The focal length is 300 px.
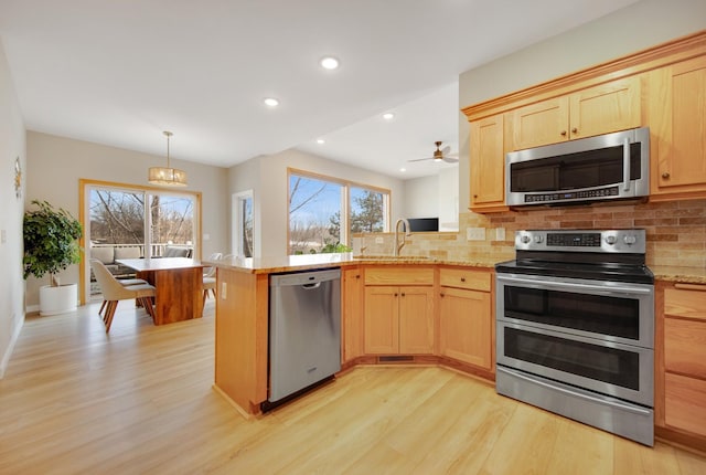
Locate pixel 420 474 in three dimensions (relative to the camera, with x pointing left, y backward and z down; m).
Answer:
(-0.31, -1.37, 1.09)

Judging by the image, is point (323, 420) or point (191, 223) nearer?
point (323, 420)

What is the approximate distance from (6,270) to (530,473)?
4.18m

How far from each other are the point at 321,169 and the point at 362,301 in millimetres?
4485

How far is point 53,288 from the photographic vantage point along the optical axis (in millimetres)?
4141

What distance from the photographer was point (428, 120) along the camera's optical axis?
4.32 m

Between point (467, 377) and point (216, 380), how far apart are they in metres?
1.88

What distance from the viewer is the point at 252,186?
18.8 ft

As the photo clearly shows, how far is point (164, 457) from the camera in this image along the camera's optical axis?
147 cm

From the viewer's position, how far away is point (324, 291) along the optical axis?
2.11 meters

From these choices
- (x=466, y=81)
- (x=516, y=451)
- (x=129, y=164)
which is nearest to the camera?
(x=516, y=451)

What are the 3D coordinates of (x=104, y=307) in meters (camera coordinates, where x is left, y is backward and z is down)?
(3.67, -4.39, 1.03)

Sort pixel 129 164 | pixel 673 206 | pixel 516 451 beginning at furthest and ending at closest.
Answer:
pixel 129 164 → pixel 673 206 → pixel 516 451

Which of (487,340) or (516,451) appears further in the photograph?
(487,340)

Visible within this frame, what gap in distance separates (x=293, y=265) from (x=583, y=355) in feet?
5.95

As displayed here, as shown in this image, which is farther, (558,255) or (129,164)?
(129,164)

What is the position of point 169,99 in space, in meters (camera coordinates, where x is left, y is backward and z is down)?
(2.03, -3.30, -1.52)

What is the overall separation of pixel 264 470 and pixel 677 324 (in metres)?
2.15

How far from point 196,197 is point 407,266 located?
5260 millimetres

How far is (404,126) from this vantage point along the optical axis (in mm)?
4570

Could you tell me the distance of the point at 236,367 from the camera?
1943mm

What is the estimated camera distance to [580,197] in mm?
1904

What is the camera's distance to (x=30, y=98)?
10.9ft
